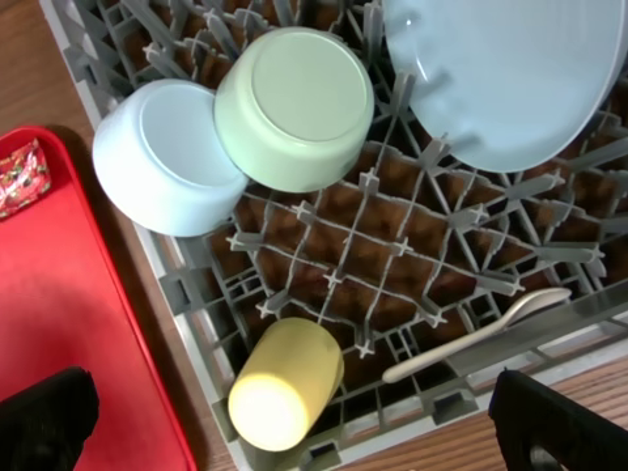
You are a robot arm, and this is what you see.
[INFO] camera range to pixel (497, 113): 0.293 metres
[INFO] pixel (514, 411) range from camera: 0.088 metres
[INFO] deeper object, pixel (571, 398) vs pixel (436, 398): pixel (571, 398)
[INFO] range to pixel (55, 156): 0.411 metres
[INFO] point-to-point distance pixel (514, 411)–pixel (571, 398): 0.337 metres
